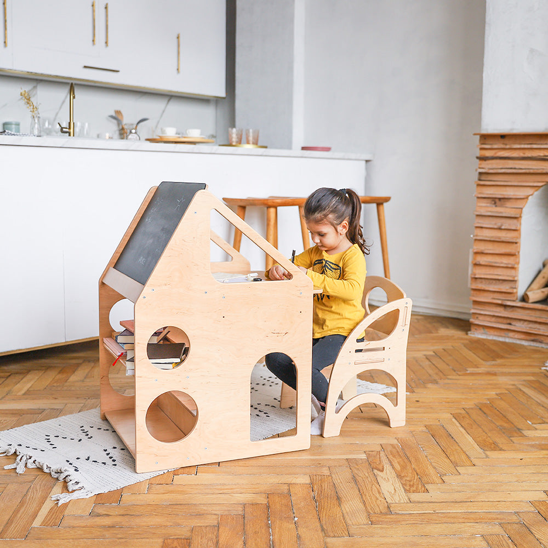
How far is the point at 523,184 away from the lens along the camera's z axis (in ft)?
11.0

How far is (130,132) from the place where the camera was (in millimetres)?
4637

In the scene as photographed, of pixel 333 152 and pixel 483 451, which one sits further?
pixel 333 152

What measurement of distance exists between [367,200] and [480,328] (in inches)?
39.2

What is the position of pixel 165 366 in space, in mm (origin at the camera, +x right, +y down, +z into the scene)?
(-315, 271, 1850)

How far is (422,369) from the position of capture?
2908 millimetres

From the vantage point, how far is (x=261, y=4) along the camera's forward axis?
4.64 metres

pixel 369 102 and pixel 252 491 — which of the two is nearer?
pixel 252 491

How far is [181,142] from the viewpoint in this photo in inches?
146

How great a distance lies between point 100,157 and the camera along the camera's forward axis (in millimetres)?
2926

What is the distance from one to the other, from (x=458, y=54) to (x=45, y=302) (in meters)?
2.81

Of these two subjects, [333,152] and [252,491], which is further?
[333,152]

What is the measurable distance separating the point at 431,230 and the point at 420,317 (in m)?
0.57

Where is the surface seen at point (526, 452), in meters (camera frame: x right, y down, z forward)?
(0.80, 0.57, 2.03)

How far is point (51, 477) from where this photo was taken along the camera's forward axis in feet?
5.96

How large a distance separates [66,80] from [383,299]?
8.89 feet

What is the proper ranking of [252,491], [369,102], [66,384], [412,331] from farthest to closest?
1. [369,102]
2. [412,331]
3. [66,384]
4. [252,491]

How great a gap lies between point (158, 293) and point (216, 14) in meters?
3.78

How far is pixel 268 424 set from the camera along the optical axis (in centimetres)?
221

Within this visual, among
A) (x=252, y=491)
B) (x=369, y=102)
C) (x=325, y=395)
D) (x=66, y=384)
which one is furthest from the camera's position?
(x=369, y=102)

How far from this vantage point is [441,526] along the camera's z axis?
1.58 m

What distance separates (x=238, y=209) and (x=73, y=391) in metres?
1.34

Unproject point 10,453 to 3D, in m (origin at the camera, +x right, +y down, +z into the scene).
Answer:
(-0.81, 0.55, 1.95)
